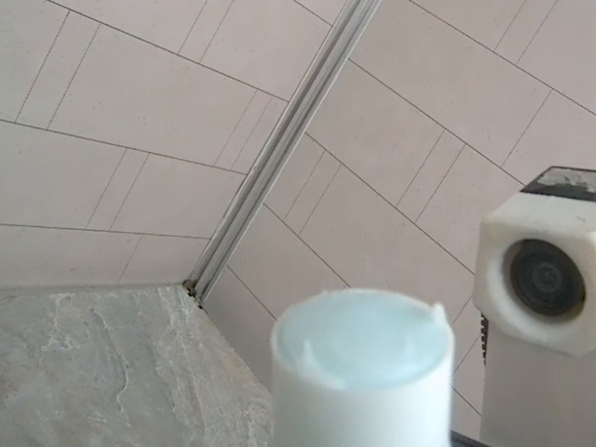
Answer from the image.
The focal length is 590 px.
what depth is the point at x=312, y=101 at 36.6in
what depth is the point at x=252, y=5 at 30.5in
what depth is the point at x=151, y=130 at 31.2in
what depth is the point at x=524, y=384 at 6.5in
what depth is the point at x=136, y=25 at 26.9in
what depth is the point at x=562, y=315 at 5.7in
